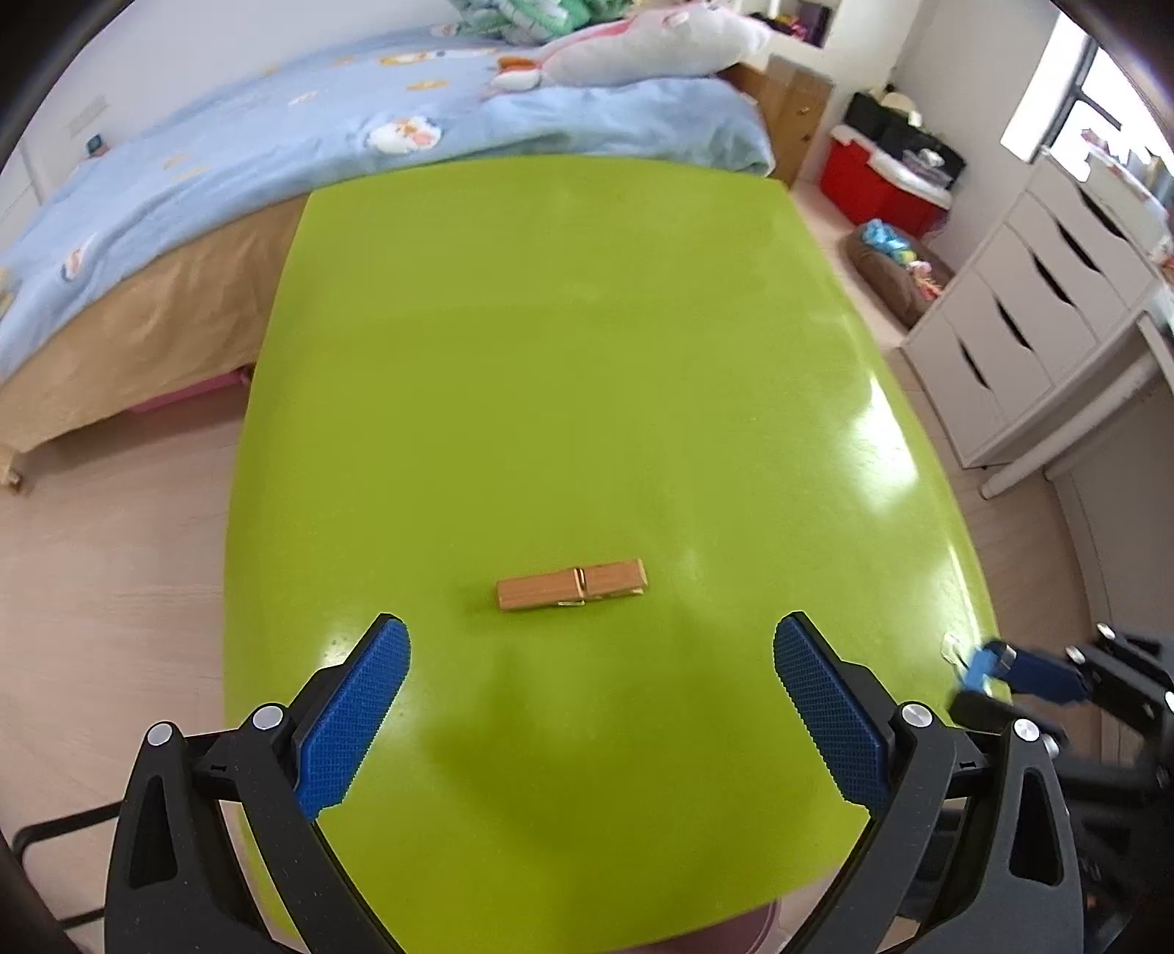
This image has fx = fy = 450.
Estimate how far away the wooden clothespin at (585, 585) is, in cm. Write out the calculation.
Physical size ≈ 6.0 cm
Edge pixels: (497, 597), (645, 577)
Apparent size = √((645 - 497)² + (597 - 577)²) = 149 px
Depth = focal length · physical size / apparent size = 450 · 6.0 / 149 = 18.1 cm
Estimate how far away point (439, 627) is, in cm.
17.5
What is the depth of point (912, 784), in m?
0.046
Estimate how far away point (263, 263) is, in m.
0.370
